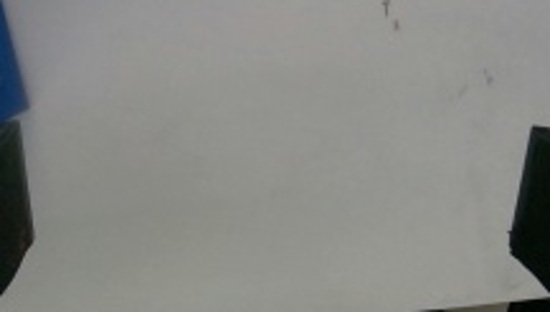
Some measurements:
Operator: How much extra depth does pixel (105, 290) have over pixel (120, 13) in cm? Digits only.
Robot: 4
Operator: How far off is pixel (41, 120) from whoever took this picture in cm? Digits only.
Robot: 26
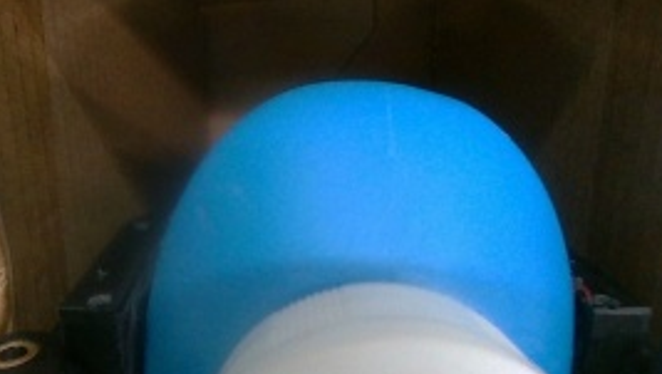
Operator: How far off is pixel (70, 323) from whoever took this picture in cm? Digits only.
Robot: 6
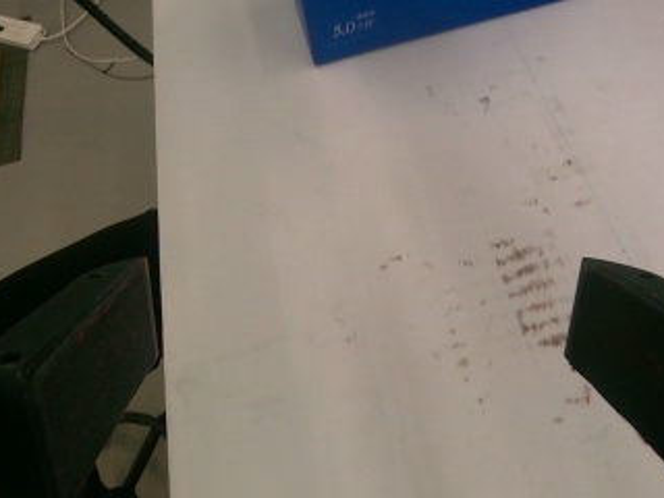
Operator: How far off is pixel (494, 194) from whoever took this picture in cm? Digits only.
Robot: 31
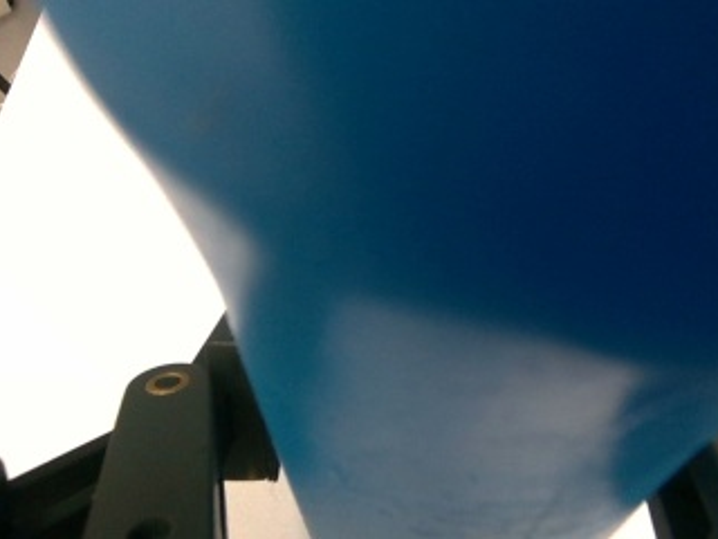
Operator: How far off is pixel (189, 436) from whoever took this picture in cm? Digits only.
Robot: 7
